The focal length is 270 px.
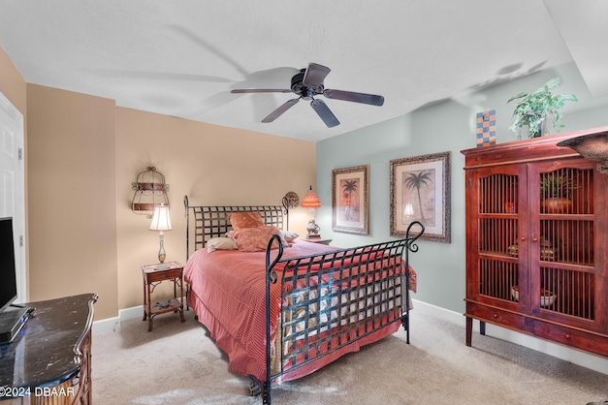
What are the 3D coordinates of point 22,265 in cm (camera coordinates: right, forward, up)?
(-272, 259, -62)

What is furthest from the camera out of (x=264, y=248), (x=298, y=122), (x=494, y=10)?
(x=298, y=122)

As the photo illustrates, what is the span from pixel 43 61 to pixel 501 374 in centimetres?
489

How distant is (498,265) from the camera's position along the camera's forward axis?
8.48ft

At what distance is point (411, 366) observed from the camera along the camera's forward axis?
2.41 m

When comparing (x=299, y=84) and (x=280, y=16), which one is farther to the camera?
(x=299, y=84)

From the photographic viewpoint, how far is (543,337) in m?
2.23

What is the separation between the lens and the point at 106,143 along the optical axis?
10.6ft

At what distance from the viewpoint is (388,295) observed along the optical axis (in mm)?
2705

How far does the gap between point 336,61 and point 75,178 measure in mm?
3131

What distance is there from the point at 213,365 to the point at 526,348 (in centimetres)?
308

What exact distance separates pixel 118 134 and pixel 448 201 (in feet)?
14.0

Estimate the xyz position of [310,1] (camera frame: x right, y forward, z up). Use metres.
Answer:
(0.04, 1.69, 1.27)

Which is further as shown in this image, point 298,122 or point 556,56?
point 298,122

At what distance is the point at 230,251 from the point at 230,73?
6.65ft

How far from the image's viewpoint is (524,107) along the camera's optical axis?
7.92 feet

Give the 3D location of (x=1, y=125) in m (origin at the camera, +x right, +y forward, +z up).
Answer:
(-2.46, 2.18, 0.63)

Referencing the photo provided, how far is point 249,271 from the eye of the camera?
241 centimetres

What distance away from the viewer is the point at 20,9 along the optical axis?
1771 mm

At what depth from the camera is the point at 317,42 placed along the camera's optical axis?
211 centimetres

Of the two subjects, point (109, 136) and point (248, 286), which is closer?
point (248, 286)

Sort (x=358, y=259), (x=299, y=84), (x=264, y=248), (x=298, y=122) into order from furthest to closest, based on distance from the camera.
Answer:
(x=298, y=122) > (x=264, y=248) > (x=358, y=259) > (x=299, y=84)

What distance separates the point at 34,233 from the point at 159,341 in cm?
174
